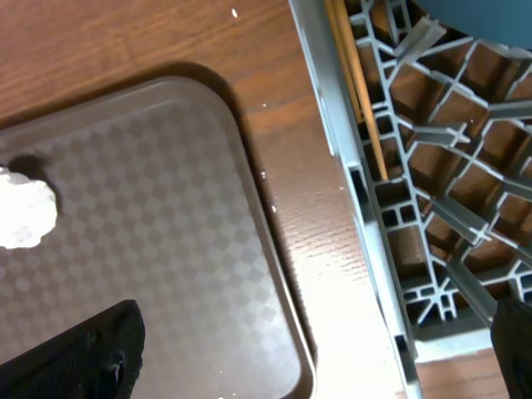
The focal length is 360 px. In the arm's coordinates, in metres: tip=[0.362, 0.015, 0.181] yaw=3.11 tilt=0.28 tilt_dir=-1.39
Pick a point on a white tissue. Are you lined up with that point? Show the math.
White tissue: at (8, 203)
Spot straight below the gripper: (326, 205)
Error right in the image ≈ -0.246 m
Error up in the image ≈ 0.002 m
Image right, in the arm's axes = (cos(yaw), sin(yaw)) = (cos(3.11), sin(3.11)) = (-1.000, 0.032)
Image up, in the arm's axes = (-sin(yaw), cos(yaw)) = (-0.032, -1.000)
Move = error right × image right + error up × image up = -0.246 × (-1.000, 0.032) + 0.002 × (-0.032, -1.000) = (0.246, -0.010) m
Target = tip + move = (0.362, 0.015) + (0.246, -0.010) = (0.608, 0.005) m
Length of the move = √(0.246² + (-0.010)²) = 0.246 m
Lined up (within 0.02 m)? 0.246 ≥ 0.02, so no
